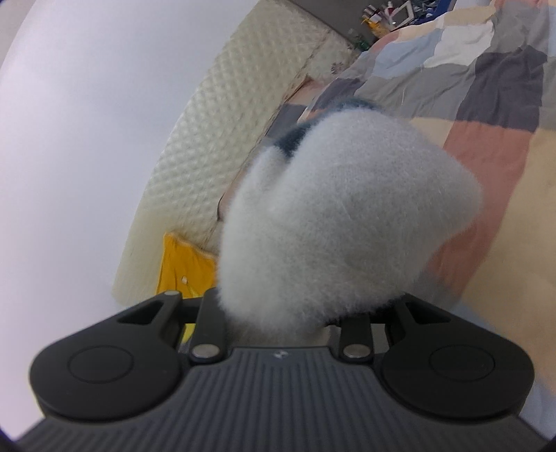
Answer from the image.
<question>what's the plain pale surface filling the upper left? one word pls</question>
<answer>Wall</answer>
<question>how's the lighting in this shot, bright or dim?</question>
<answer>Fairly dim and soft</answer>
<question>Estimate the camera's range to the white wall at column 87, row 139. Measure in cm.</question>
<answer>99.1 cm</answer>
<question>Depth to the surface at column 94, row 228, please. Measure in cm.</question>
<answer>113.7 cm</answer>
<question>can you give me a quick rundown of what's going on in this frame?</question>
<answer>A black two-fingered gripper at the bottom is up against a bulky, fluffy cream-coloured fabric item. Behind it is a patchwork-patterned cover in muted grey, blue and peach, with a plain pale wall on the left. There's also a bit of yellow-orange material at the left and some small dark items near the top.</answer>
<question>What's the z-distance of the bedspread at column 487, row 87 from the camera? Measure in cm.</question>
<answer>26.6 cm</answer>
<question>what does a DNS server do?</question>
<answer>It translates domain names into IP addresses so computers can find each other on a network.</answer>
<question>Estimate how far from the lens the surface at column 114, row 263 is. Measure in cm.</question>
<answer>121.2 cm</answer>
